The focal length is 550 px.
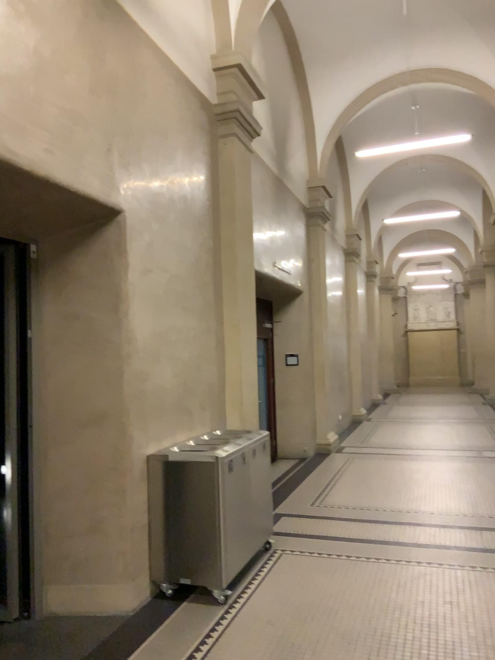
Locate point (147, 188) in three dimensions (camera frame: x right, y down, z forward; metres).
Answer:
(-0.76, -1.03, 4.19)

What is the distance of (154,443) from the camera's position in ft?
13.6

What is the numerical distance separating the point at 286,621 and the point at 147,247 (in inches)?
107

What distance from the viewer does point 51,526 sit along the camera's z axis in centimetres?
372

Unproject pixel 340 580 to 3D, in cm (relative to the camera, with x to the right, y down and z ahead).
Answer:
(68, 187, 399)

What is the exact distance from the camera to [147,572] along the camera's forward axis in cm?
385

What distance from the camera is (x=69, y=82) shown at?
10.8ft

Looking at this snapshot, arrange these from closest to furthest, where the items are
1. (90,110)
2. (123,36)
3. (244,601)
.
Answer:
(90,110)
(244,601)
(123,36)

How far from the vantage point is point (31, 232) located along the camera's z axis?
12.1ft

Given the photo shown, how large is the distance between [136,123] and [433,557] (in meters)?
4.05

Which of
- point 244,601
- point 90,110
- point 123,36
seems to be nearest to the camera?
point 90,110

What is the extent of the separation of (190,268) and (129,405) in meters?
1.51

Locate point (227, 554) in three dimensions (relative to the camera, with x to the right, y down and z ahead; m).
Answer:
(-0.14, 1.63, 3.86)

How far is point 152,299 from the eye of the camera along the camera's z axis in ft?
13.7

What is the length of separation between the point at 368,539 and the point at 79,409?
2.72m

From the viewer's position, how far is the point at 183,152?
4.86m

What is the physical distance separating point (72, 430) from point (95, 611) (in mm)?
1198

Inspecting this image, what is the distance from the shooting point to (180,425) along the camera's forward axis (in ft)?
15.0

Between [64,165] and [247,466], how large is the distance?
2.62 meters

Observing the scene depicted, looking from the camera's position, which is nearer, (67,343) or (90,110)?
(90,110)

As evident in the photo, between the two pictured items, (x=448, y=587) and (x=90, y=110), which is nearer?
(x=90, y=110)

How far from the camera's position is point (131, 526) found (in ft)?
12.5
